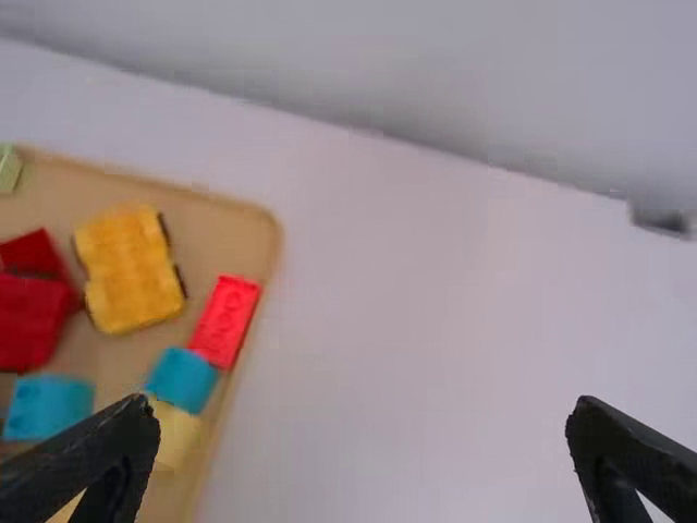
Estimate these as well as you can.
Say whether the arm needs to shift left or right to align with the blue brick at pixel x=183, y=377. left
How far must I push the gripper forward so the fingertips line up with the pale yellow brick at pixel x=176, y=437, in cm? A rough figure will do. 12
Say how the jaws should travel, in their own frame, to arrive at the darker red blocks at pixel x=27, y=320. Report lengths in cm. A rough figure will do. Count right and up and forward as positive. -21, -8, 16
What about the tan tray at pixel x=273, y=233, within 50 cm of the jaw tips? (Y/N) Y
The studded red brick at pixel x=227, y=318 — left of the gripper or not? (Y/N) Y
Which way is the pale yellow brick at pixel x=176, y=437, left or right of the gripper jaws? left
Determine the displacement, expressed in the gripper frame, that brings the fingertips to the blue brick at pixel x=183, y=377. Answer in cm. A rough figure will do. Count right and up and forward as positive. -11, -11, 14
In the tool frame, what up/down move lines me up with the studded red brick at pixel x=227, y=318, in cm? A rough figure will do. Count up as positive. -10
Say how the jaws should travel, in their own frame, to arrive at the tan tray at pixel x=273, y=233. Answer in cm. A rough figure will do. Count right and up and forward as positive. -7, -6, 27
